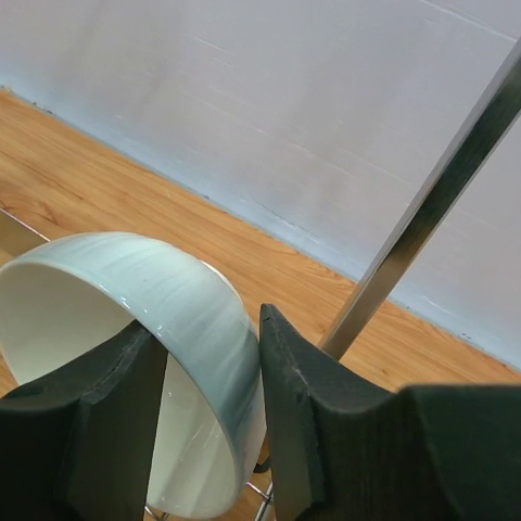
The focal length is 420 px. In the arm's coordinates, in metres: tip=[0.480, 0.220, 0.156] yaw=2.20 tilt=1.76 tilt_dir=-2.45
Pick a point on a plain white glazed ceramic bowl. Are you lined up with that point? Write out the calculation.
Plain white glazed ceramic bowl: at (68, 293)
Spot straight below the gripper: (213, 313)
Gap right in the image ≈ -0.054 m
Gap up in the image ≈ 0.022 m
Image right, in the arm's axes = (cos(yaw), sin(yaw)) = (cos(2.20), sin(2.20)) = (-0.589, 0.808)
Image up, in the arm's axes = (-sin(yaw), cos(yaw)) = (-0.808, -0.589)
Move = gap right · image right + gap up · image up = -0.054 · (-0.589, 0.808) + 0.022 · (-0.808, -0.589) = (0.014, -0.057) m
New position = tip + move = (0.480, 0.220) + (0.014, -0.057) = (0.494, 0.163) m
Length of the move = √(0.014² + (-0.057)²) = 0.059 m
Lined up (within 0.02 m)? 0.059 ≥ 0.02, so no
